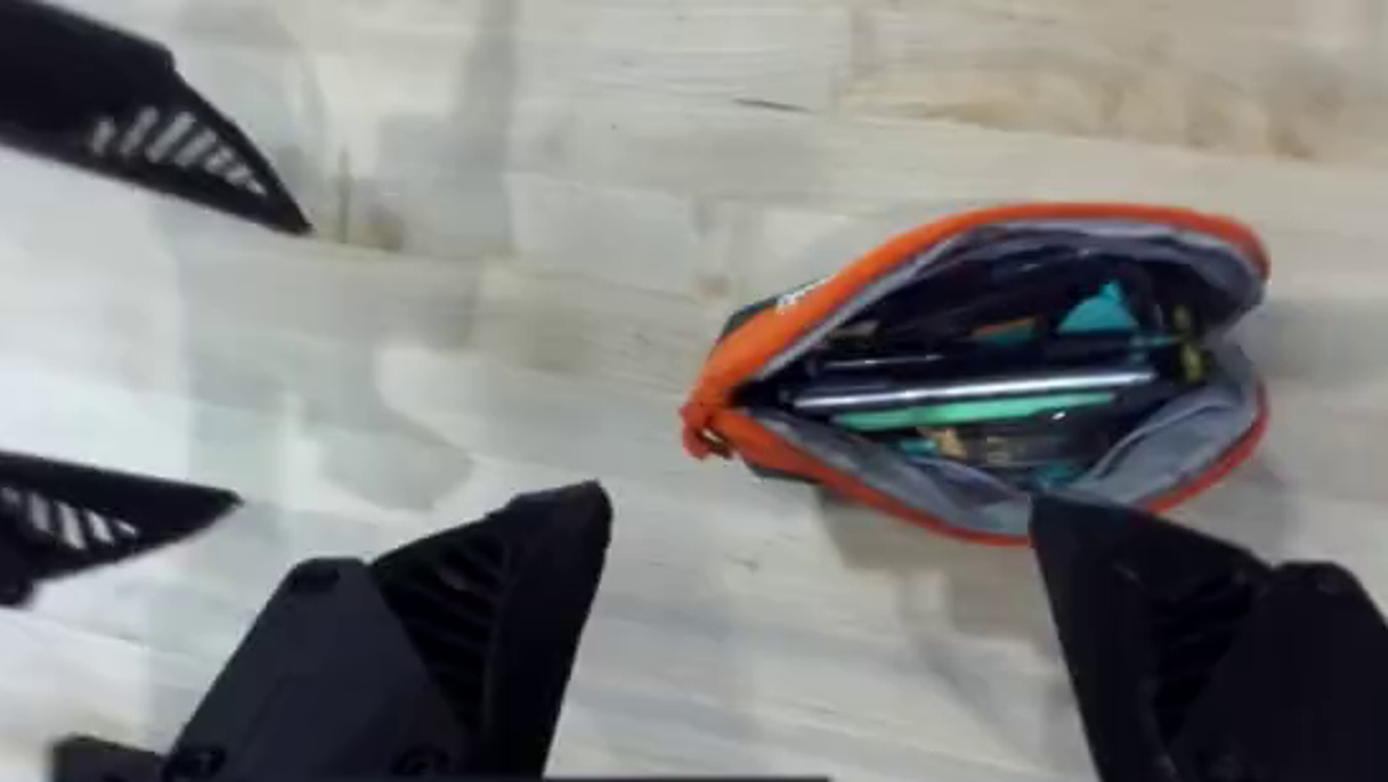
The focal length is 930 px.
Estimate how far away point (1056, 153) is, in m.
0.399
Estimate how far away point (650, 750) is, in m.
0.454
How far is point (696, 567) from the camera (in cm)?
44.3
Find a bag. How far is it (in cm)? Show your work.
Position in the image: (757, 359)
Opposite edges: (695, 379), (1253, 369)
Size in the image = √((1253 − 695)² + (379 − 369)²) = 558 px
Real size ≈ 21.6 cm
Depth = focal length × real size / size in the image = 930 × 21.6 / 558 = 36.0 cm
